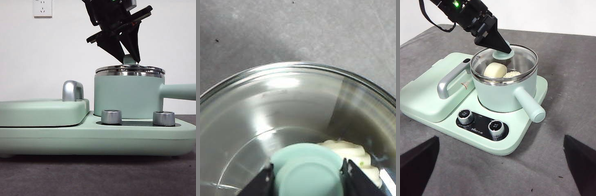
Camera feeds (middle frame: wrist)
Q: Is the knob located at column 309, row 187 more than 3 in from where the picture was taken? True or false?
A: true
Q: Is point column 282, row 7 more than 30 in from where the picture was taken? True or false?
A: false
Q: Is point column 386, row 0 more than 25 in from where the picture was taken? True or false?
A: false
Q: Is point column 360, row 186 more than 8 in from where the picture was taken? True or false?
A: false
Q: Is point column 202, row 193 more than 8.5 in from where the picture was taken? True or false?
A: false
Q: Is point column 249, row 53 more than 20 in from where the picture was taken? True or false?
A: false
